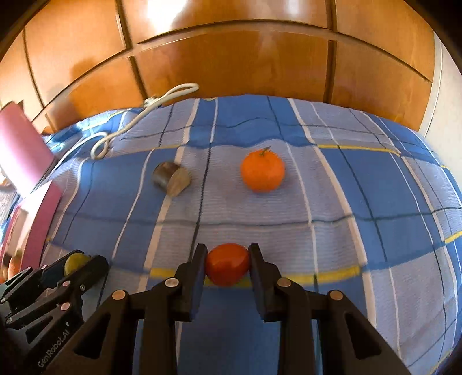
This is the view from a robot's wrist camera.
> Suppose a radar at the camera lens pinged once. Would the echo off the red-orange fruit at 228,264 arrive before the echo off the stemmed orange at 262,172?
yes
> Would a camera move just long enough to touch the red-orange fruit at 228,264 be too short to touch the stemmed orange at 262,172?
yes
